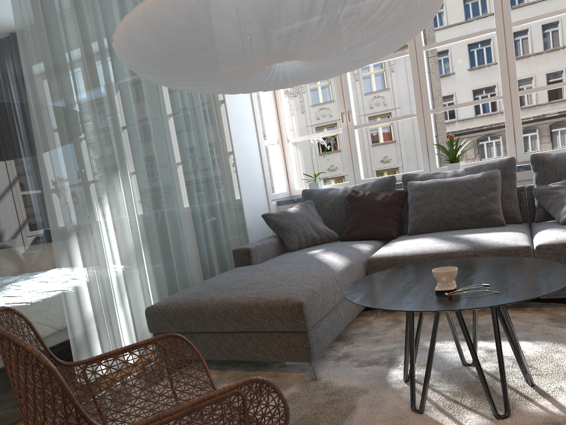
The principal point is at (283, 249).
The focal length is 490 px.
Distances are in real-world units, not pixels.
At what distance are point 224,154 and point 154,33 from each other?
2.12 metres

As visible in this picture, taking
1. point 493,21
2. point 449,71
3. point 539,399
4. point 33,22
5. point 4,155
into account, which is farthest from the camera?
point 449,71

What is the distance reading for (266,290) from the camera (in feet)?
8.19

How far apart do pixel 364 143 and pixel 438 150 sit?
361 inches

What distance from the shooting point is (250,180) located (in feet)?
13.9

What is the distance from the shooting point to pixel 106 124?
2810 millimetres

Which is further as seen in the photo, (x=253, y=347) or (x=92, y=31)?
(x=92, y=31)

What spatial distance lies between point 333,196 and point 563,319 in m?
1.99

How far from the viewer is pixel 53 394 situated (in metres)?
1.09

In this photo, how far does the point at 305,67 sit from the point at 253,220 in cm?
203

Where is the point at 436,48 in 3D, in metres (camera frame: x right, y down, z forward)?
(17.09, -22.30, 54.46)

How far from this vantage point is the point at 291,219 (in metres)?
3.84

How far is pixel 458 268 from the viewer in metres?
2.09

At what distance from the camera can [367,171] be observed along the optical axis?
202 feet

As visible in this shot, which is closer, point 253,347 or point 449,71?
point 253,347

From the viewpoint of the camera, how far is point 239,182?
4.07 meters

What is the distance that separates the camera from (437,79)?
5515 centimetres

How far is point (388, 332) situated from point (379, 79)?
6054 cm

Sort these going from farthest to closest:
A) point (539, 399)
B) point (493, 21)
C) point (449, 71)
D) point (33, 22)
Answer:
point (449, 71) > point (493, 21) > point (33, 22) > point (539, 399)

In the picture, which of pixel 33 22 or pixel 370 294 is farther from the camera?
pixel 33 22

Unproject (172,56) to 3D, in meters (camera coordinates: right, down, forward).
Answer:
(-0.43, -0.75, 1.91)

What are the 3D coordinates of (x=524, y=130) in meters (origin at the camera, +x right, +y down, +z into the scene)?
(25.59, -12.55, 51.84)

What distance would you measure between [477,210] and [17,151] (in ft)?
9.21
